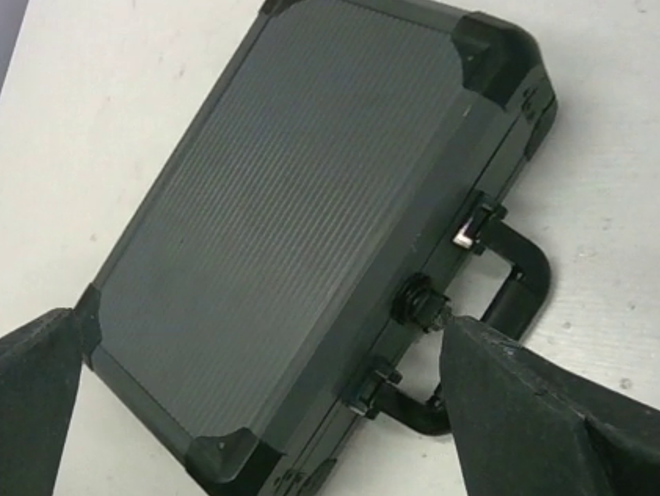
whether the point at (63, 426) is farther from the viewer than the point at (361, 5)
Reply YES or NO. NO
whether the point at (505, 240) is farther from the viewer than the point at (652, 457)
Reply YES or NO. YES
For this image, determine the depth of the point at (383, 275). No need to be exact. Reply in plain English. Somewhere near 399 millimetres.
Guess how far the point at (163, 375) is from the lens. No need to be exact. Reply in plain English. Somewhere near 437 millimetres.
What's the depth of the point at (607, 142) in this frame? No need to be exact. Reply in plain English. The point at (607, 142) sits about 456 millimetres away.
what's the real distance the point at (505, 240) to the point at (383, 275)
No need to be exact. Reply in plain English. roughly 86 millimetres
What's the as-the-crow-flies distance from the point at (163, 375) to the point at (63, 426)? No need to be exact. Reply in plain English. Estimated: 313 millimetres.
